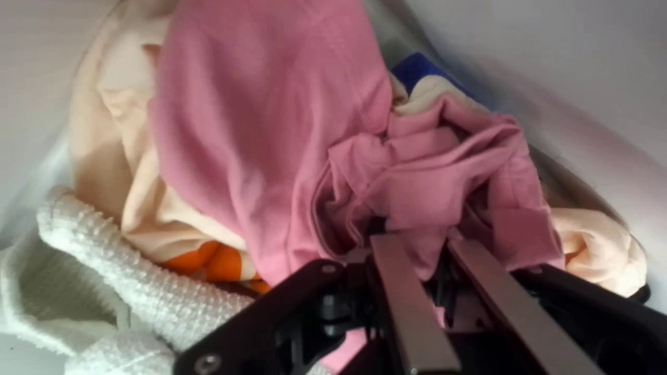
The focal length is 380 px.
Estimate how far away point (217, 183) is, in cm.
14.9
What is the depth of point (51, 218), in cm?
16.0
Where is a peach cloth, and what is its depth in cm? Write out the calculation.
Location: (177, 236)
Opposite edges: (103, 24), (177, 272)
Span in pixels = √((177 - 103)² + (272 - 24)²) = 259 px
True span ≈ 11.0 cm
Distance from the camera = focal length · true span / span in pixels = 380 · 11.0 / 259 = 16.1 cm
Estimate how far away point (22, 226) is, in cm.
20.8
